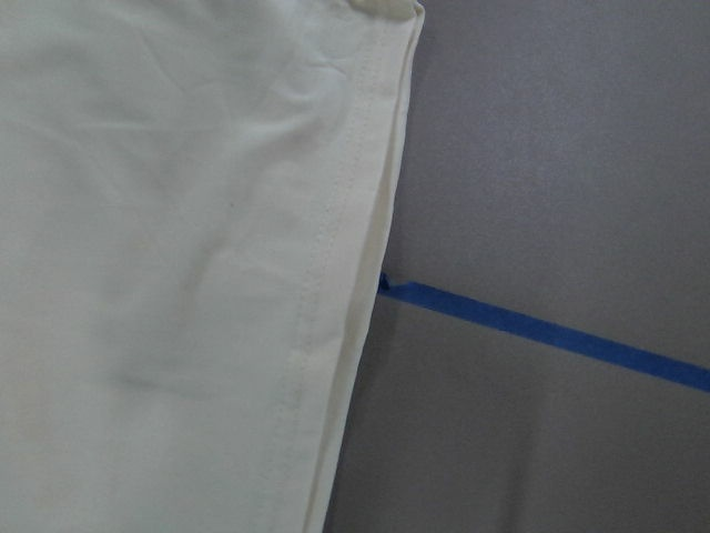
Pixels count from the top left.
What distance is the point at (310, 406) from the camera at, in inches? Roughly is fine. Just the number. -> 8
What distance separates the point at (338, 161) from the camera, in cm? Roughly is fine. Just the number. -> 23
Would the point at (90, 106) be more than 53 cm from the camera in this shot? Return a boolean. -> false
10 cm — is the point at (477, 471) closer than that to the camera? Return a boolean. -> false
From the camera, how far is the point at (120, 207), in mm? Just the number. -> 219
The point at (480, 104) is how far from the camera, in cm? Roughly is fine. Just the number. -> 24
